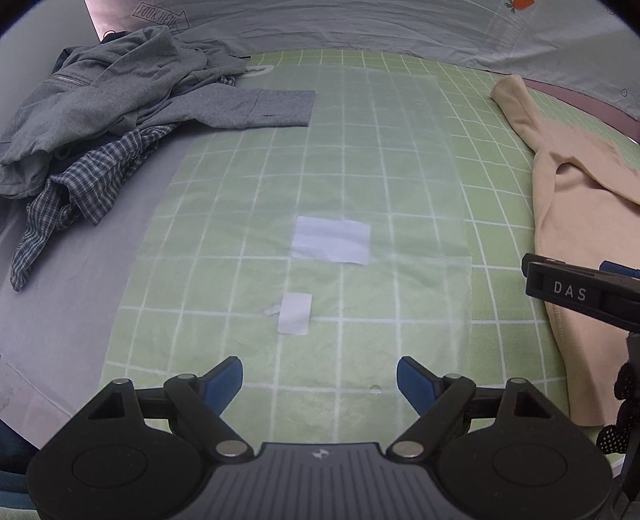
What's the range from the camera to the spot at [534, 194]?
24.1 cm or so.
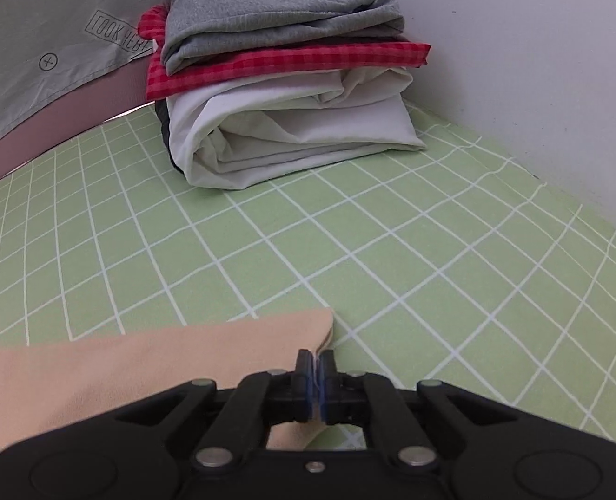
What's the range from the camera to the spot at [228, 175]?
27.9 cm or so.
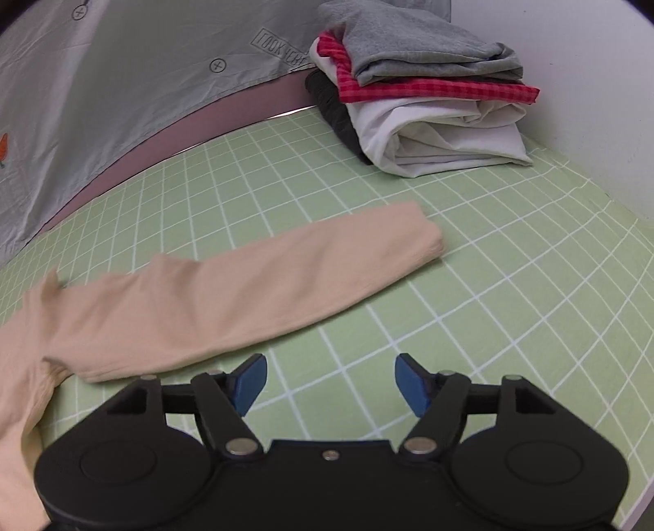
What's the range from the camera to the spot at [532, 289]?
21.2 cm or so.
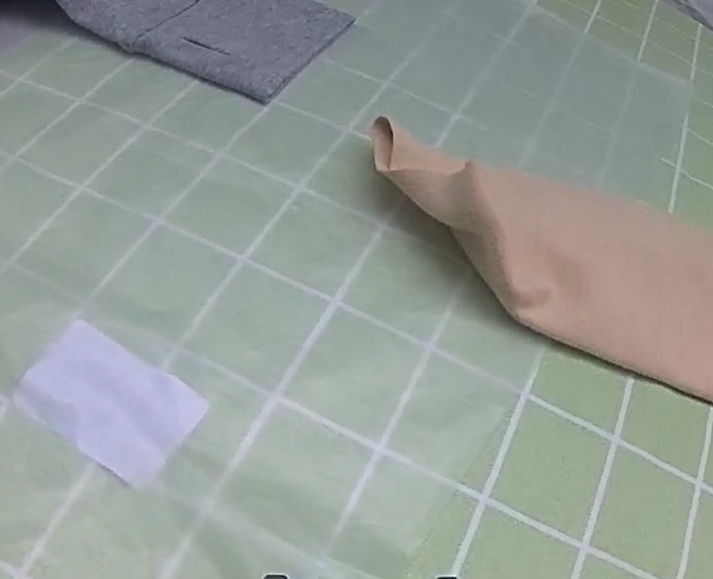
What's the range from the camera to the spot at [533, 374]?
27.5 cm or so.
